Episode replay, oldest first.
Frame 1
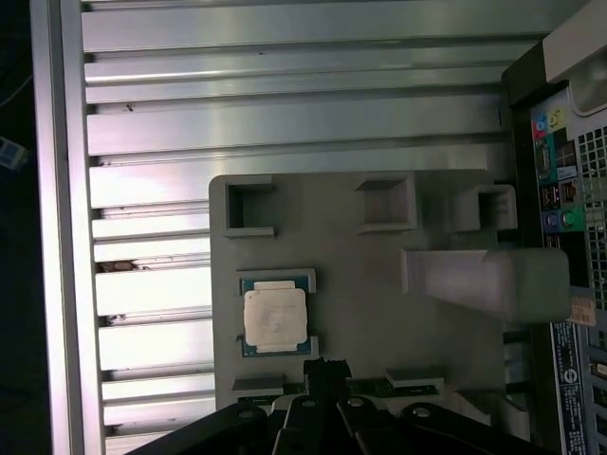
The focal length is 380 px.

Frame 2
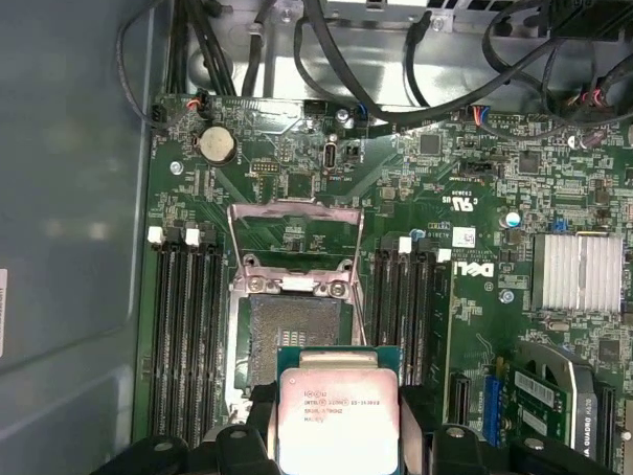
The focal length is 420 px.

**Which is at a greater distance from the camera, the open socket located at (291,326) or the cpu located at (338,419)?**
open socket

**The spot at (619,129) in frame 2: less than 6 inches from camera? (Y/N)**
N

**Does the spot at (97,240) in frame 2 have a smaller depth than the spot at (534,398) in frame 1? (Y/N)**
Y

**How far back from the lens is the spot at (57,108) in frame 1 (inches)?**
11.0

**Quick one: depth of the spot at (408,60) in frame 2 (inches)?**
9.8

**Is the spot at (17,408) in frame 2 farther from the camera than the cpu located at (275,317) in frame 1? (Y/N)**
N

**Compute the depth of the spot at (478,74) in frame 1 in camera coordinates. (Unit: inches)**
11.7

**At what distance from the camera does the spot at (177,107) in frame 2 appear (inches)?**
9.6

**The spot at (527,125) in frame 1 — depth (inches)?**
11.0

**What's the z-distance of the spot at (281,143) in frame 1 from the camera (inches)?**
11.3

